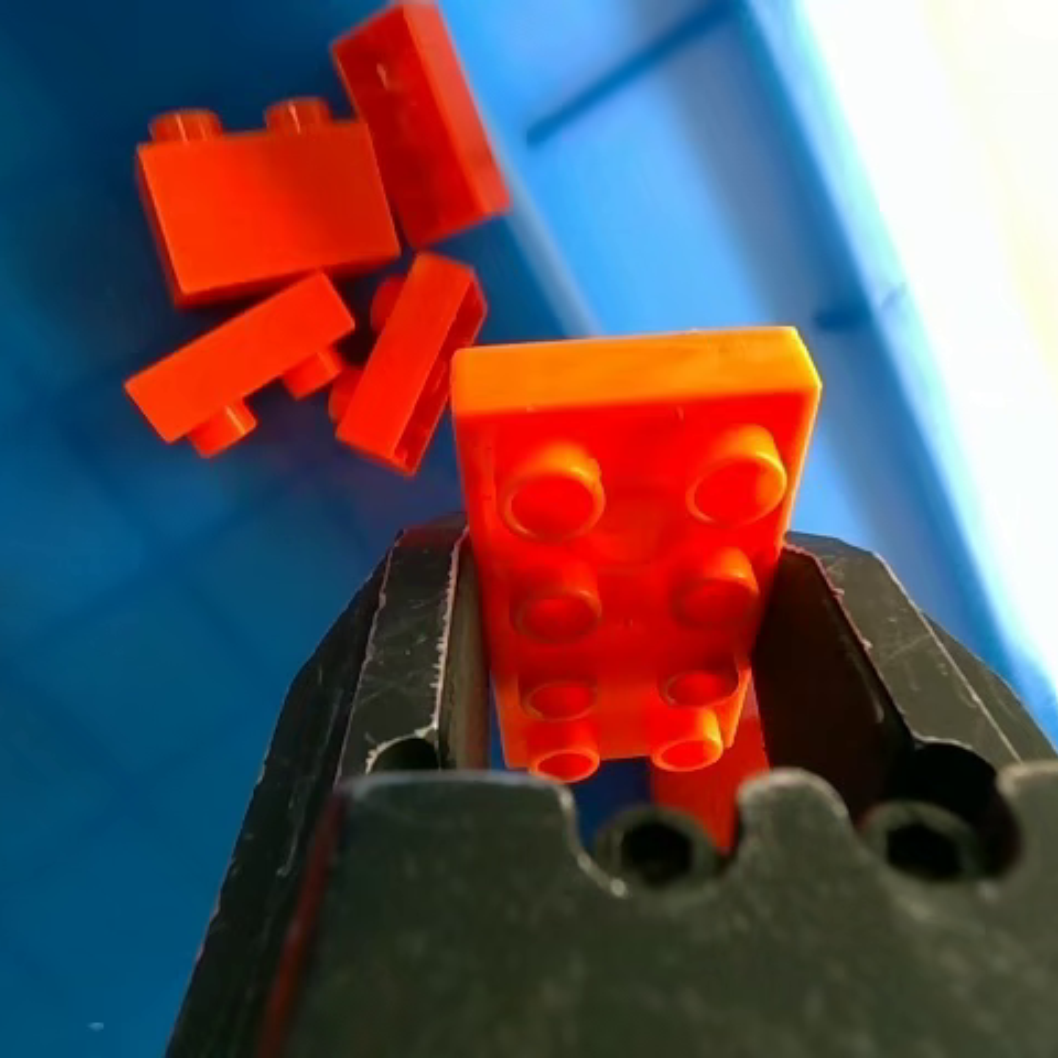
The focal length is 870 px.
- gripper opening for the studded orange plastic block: 2.9cm
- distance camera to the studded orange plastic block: 8.3cm
